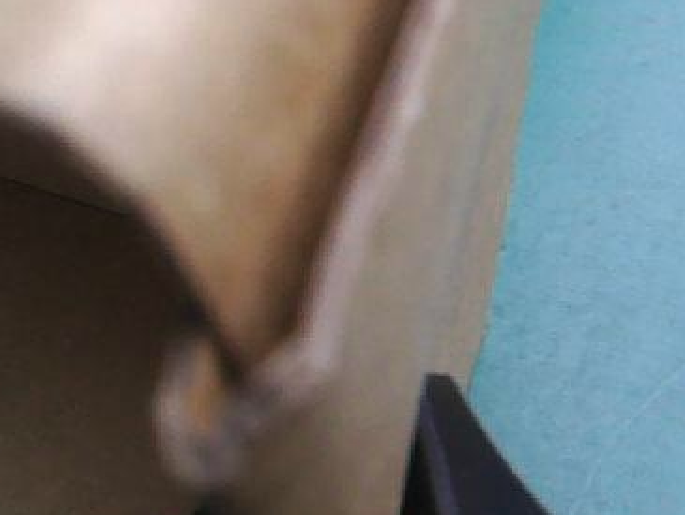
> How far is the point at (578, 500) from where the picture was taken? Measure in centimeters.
21.5
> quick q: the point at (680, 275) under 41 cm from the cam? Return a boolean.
true
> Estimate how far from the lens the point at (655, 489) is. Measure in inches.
8.5
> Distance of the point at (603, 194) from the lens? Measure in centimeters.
25.2
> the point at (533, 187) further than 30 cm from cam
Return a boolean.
false
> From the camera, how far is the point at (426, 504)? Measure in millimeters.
91
